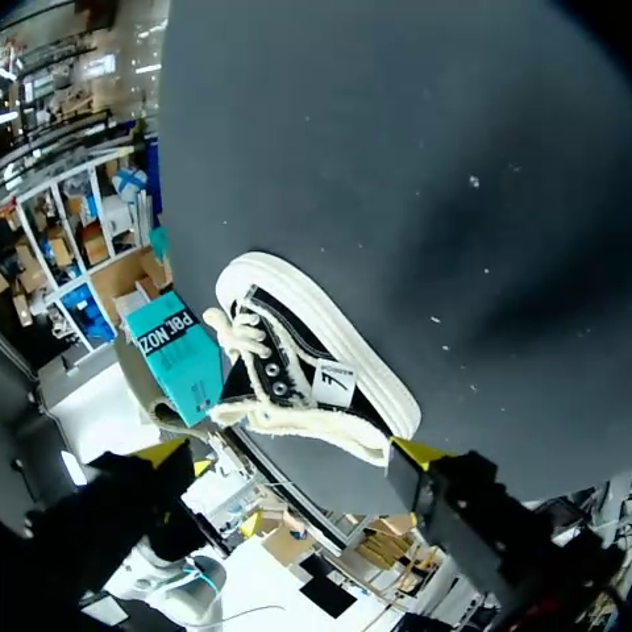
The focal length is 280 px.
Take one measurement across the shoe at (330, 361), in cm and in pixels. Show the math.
Physical size: about 17.8 cm
Opposite edges: (216, 332), (400, 380)
Apparent size = sqrt((400 - 216)^2 + (380 - 332)^2) = 190 px
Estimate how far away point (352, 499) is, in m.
0.489
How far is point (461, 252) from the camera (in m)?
0.135
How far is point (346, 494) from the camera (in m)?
0.494
